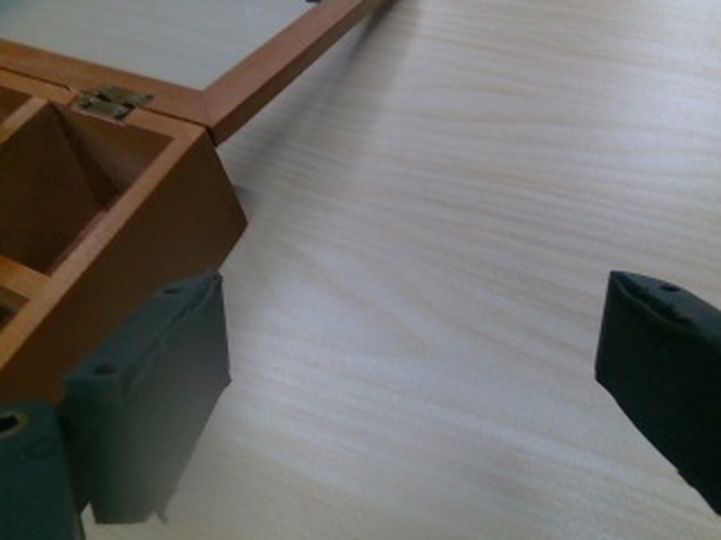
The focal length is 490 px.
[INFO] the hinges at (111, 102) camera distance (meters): 0.17
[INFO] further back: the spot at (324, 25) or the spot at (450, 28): spot at (450, 28)
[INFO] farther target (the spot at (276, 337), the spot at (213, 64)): spot at (213, 64)
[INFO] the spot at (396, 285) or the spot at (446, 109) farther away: spot at (446, 109)
